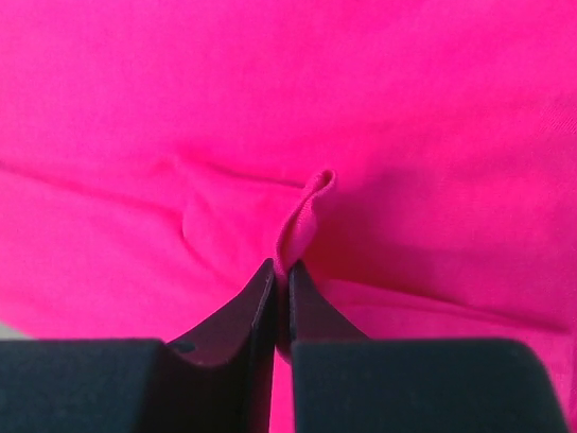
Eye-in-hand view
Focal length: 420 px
> Need to know the nearer one: point (326, 74) or point (95, 151).
(1) point (95, 151)
(2) point (326, 74)
(2) point (326, 74)
> What distance separates point (466, 3) from the camera?
(1) 0.289 metres
(2) 0.148 metres
(2) 0.148 metres
> Tell me the distance from the viewpoint to point (233, 103).
(1) 0.195 metres
(2) 0.297 metres
(1) 0.195 metres
> For this image, determine the depth of point (459, 126).
(1) 0.078 metres
(2) 0.155 metres
(2) 0.155 metres
> What distance separates point (404, 236) from the camera?
(1) 0.491 metres
(2) 0.100 metres
(3) 0.170 metres
(4) 0.289 metres
(3) 0.170 metres
> What depth would a depth sensor at the camera report for point (569, 410)?
(1) 0.016 metres
(2) 0.030 metres
(2) 0.030 metres
